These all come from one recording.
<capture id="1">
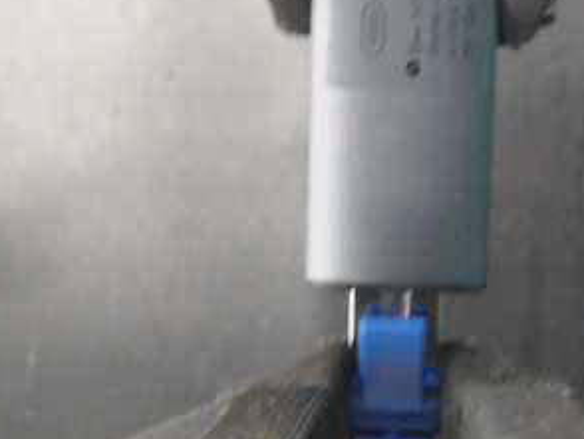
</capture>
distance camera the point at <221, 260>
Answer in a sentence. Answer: Its depth is about 0.259 m.
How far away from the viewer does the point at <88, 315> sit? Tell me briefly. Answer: About 0.259 m.
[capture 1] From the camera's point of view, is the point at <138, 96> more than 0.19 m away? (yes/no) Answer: Yes
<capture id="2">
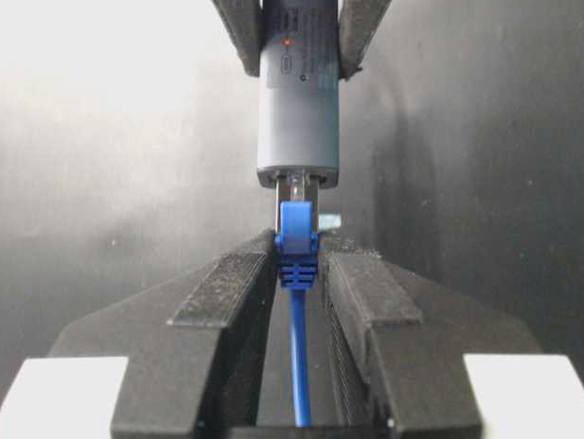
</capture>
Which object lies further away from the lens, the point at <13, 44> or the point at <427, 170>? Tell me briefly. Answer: Farther: the point at <13, 44>
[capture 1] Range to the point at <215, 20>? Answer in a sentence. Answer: The depth is 0.274 m.
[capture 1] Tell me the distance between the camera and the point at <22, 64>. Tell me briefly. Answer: Around 0.278 m.
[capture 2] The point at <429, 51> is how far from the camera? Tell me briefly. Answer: About 0.281 m from the camera.
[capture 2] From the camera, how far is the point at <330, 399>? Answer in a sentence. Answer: It's 0.243 m away.
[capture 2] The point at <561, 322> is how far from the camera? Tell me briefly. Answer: 0.244 m from the camera.
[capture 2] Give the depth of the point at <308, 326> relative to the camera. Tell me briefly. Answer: Approximately 0.255 m.
